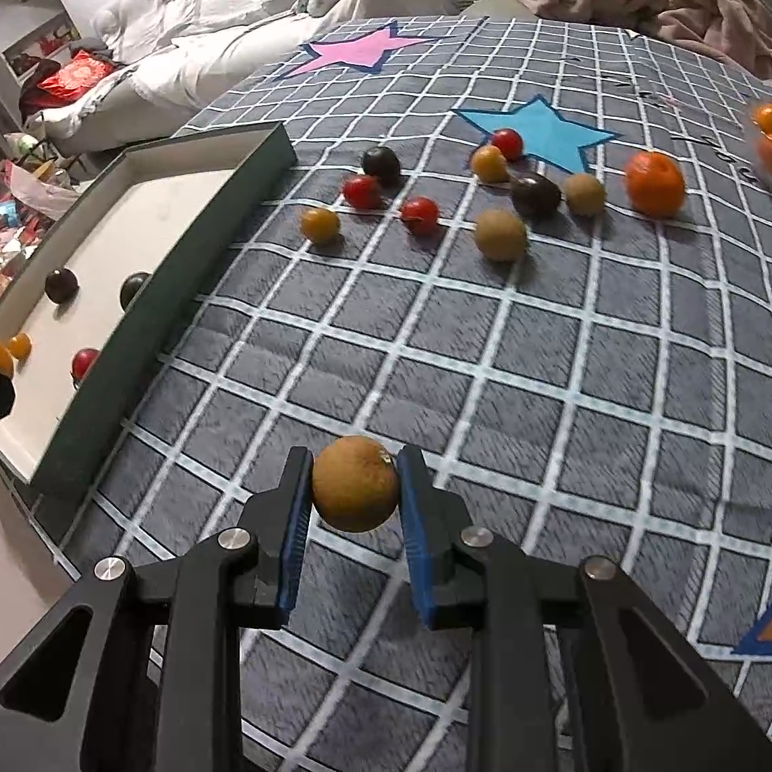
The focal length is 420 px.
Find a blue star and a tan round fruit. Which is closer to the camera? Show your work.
Blue star: pixel (555, 140), depth: about 23.9 cm
Tan round fruit: pixel (356, 484), depth: about 10.5 cm
Compare the depths: 10.5 < 23.9
Closer to the camera: tan round fruit
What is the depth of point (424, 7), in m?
0.68
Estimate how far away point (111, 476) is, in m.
0.18
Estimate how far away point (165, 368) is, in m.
0.21
